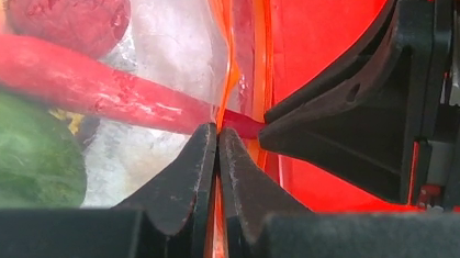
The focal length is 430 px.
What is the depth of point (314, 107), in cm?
19.9
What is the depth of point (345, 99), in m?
0.18
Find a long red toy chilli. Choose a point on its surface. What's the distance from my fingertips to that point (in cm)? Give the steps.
Where the fingertips would meet: pixel (216, 136), depth: about 14.9 cm
Long red toy chilli: pixel (43, 69), depth: about 20.9 cm
Ahead = object depth - fingertip depth = 20.9 - 14.9 = 6.0 cm
Right of the fingertips: about -8.5 cm
Down from the fingertips: about -2.5 cm
Total distance = sqrt(ahead^2 + right^2 + down^2) = sqrt(6.0^2 + (-8.5)^2 + (-2.5)^2) = 10.7 cm
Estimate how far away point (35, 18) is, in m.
0.21
